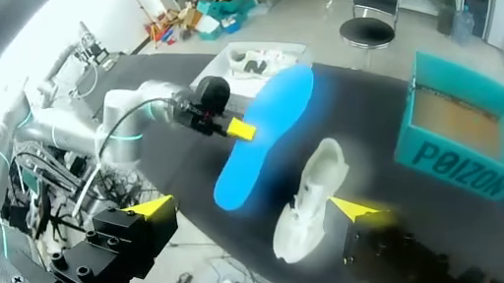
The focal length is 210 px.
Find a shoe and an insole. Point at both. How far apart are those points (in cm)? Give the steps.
Shoe: pixel (297, 236), depth ≈ 37.5 cm
Insole: pixel (283, 98), depth ≈ 31.3 cm
Gap in the image plane ≈ 27.1 cm
Depth gap = 37.5 − 31.3 = 6.2 cm
Distance = √(gap in the image plane² + depth gap²) = √(27.1² + 6.2²) = 27.8 cm
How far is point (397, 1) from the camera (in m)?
0.886
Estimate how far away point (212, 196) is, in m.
0.580
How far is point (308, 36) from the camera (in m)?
2.206
